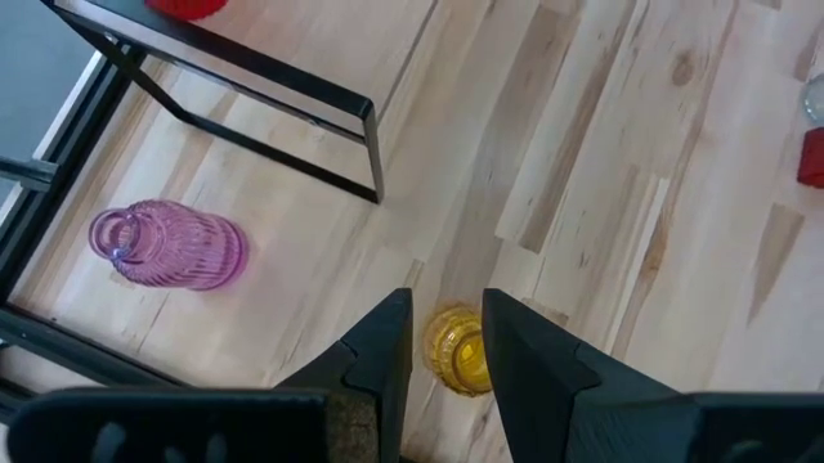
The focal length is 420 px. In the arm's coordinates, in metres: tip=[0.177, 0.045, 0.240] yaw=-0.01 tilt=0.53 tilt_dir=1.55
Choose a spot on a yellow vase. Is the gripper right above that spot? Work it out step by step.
Yellow vase: pixel (453, 341)
Where the gripper would land: (425, 312)
Error right in the image ≈ 0.015 m
Error up in the image ≈ -0.019 m
Image right, in the arm's axes = (cos(yaw), sin(yaw)) = (cos(-0.01), sin(-0.01)) = (1.000, -0.010)
Image up, in the arm's axes = (-sin(yaw), cos(yaw)) = (0.010, 1.000)
Move = error right × image right + error up × image up = 0.015 × (1.000, -0.010) + (-0.019) × (0.010, 1.000) = (0.015, -0.019) m
New position = tip + move = (0.177, 0.045) + (0.015, -0.019) = (0.192, 0.026) m
Length of the move = √(0.015² + (-0.019)²) = 0.024 m
Lined up (within 0.02 m)? 0.024 ≥ 0.02, so no
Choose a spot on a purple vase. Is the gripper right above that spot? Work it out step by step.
Purple vase: pixel (173, 246)
Where the gripper would land: (425, 312)
Error right in the image ≈ -0.168 m
Error up in the image ≈ 0.041 m
Image right, in the arm's axes = (cos(yaw), sin(yaw)) = (cos(-0.01), sin(-0.01)) = (1.000, -0.010)
Image up, in the arm's axes = (-sin(yaw), cos(yaw)) = (0.010, 1.000)
Move = error right × image right + error up × image up = -0.168 × (1.000, -0.010) + 0.041 × (0.010, 1.000) = (-0.168, 0.043) m
New position = tip + move = (0.177, 0.045) + (-0.168, 0.043) = (0.009, 0.088) m
Length of the move = √((-0.168)² + 0.043²) = 0.173 m
Lined up (within 0.02 m)? 0.173 ≥ 0.02, so no
